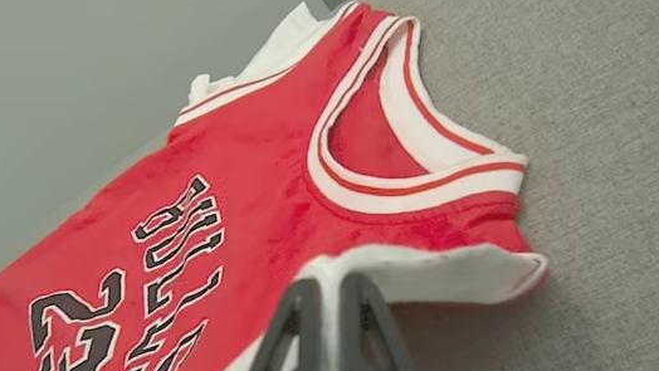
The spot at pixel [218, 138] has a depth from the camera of 40.0 centimeters.
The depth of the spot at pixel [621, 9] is 26.9 centimeters.
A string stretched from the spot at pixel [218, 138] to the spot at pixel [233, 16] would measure 43.1 centimeters.
